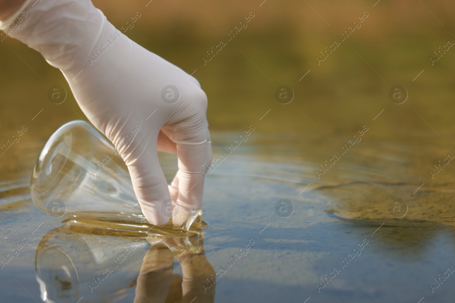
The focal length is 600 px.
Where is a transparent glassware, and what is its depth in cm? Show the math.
Location: (93, 181)
Opposite edges: (39, 155), (195, 229)
Size in pixels = √((195 - 39)² + (229 - 155)²) = 173 px
Physical size ≈ 12.5 cm
Depth = focal length × physical size / size in pixels = 600 × 12.5 / 173 = 43.4 cm
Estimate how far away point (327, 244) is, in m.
0.401
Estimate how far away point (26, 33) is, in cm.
37.0
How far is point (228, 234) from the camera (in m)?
0.420
